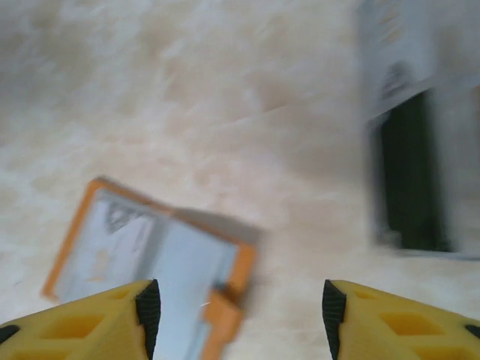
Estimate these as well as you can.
[request] Compute the distance along the gripper's forward axis from the finger tips to the card holder at (151, 255). In cm, please.
[reply] Approx. 10.9 cm
[request] How far does the arm still need to advance before the fingertips are even with the black card at (409, 172)? In cm, please.
[reply] Approx. 9.0 cm
[request] Does the ray from the fingers go within 5 cm of the black card at (409, 172)? Yes or no?
[reply] No
[request] Sideways move to line up with the card holder at (151, 255), please. In cm, please.
[reply] Left: 6.7 cm
